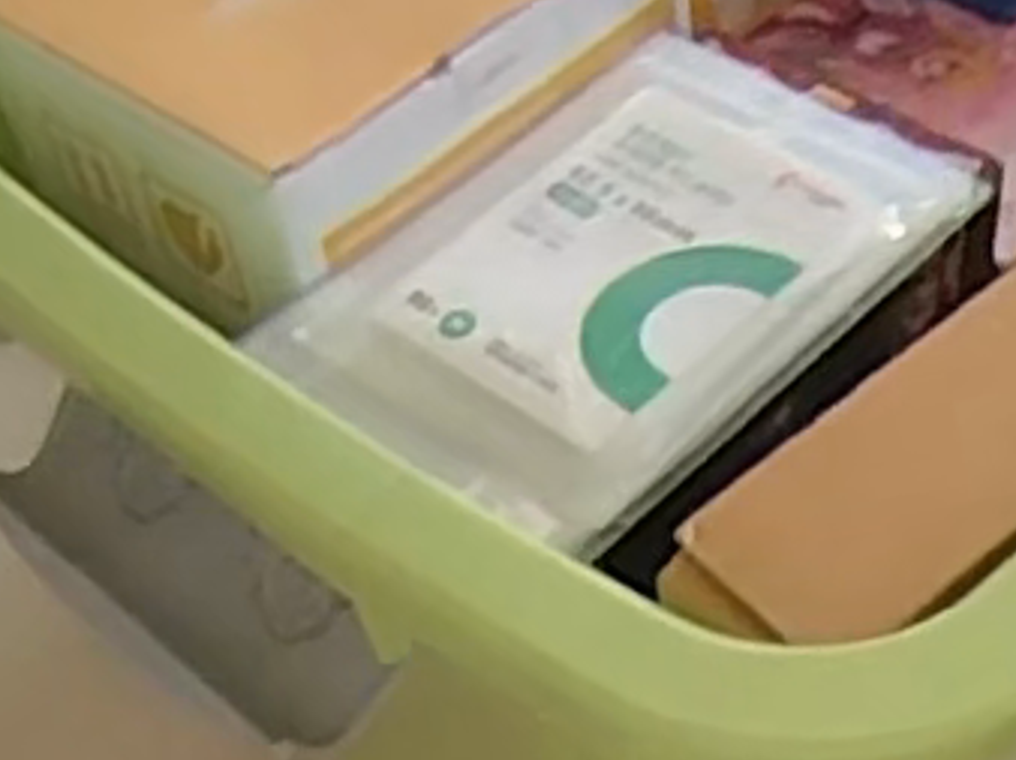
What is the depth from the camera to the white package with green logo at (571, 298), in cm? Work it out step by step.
Opposite edges: (243, 345), (992, 172)
Physical span across the line of sight ≈ 16.6 cm
Span in pixels = √((992 - 243)² + (345 - 172)²) = 769 px
Focal length ≈ 1850 px
Depth = focal length × physical span / span in pixels = 1850 × 16.6 / 769 = 39.9 cm
